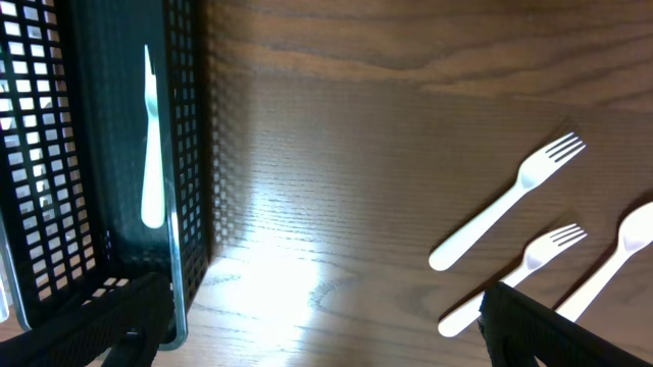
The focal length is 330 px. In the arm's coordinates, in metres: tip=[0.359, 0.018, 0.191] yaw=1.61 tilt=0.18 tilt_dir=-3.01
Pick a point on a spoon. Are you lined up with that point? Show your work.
Spoon: at (636, 229)
Going straight down, the gripper lands at: (328, 164)
Offset right in the picture ≈ 0.271 m
Offset up in the picture ≈ -0.055 m
Picture right, in the arm's axes = (cos(yaw), sin(yaw)) = (cos(1.61), sin(1.61)) = (-0.039, 0.999)
Picture up, in the arm's axes = (-sin(yaw), cos(yaw)) = (-0.999, -0.039)
Move = offset right × picture right + offset up × picture up = 0.271 × (-0.039, 0.999) + (-0.055) × (-0.999, -0.039) = (0.044, 0.273) m
Goal = tip + move = (0.359, 0.018) + (0.044, 0.273) = (0.403, 0.291) m
Length of the move = √(0.044² + 0.273²) = 0.277 m
Lined up (within 0.02 m)? 0.277 ≥ 0.02, so no
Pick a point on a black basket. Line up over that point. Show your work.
Black basket: at (83, 246)
Going straight down, the gripper lands at: (328, 164)
Offset right in the picture ≈ -0.219 m
Offset up in the picture ≈ -0.071 m
Picture right, in the arm's axes = (cos(yaw), sin(yaw)) = (cos(1.61), sin(1.61)) = (-0.039, 0.999)
Picture up, in the arm's axes = (-sin(yaw), cos(yaw)) = (-0.999, -0.039)
Move = offset right × picture right + offset up × picture up = -0.219 × (-0.039, 0.999) + (-0.071) × (-0.999, -0.039) = (0.079, -0.216) m
Goal = tip + move = (0.359, 0.018) + (0.079, -0.216) = (0.438, -0.198) m
Length of the move = √(0.079² + (-0.216)²) = 0.230 m
Lined up to begin with (within 0.02 m)? 0.230 ≥ 0.02, so no
